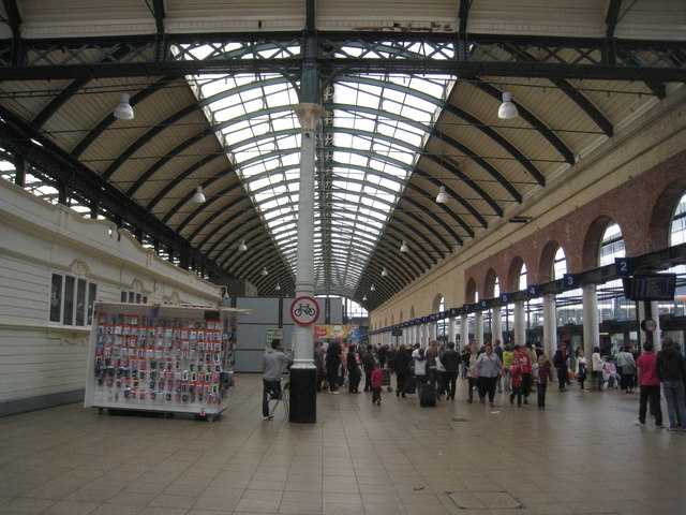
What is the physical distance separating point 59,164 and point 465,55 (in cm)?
1339

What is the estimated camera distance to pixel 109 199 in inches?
866

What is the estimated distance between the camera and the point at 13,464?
6.57 meters

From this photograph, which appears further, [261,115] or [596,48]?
[261,115]

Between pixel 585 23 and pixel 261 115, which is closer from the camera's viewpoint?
pixel 585 23

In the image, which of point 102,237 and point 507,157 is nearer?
point 102,237

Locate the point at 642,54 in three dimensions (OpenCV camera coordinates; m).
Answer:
(7.37, -5.00, 13.74)

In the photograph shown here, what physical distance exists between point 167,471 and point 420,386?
8.70 metres

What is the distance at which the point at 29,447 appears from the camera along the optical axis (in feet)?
24.7

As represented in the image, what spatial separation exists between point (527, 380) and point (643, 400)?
4144 millimetres

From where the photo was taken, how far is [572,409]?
13.1 m

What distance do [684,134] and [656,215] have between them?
2.23m

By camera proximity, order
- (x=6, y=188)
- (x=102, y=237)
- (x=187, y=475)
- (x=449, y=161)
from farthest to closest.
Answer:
(x=449, y=161) > (x=102, y=237) > (x=6, y=188) > (x=187, y=475)

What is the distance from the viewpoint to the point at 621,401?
48.1 feet

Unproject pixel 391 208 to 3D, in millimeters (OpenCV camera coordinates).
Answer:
(2862, -2862, 32781)

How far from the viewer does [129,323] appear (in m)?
11.2

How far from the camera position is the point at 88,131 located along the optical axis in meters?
17.9

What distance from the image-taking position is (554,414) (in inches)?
482

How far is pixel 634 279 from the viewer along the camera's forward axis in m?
12.6

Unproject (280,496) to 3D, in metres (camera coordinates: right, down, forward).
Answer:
(-0.64, 2.44, 5.71)

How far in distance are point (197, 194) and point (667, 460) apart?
55.3 ft

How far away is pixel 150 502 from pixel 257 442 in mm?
3303

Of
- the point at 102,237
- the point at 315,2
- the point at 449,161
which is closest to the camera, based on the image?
the point at 315,2
